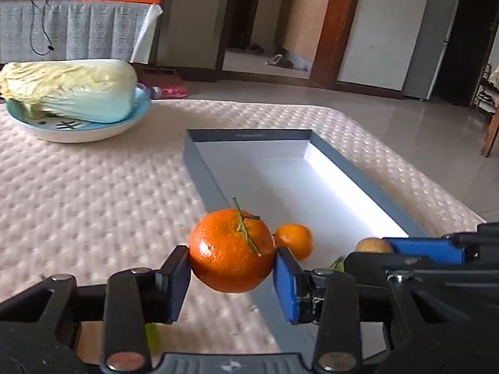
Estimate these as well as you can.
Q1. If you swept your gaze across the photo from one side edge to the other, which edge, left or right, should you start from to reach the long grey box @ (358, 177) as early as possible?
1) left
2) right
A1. 2) right

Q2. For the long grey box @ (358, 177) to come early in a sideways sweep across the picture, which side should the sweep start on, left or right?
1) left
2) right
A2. 2) right

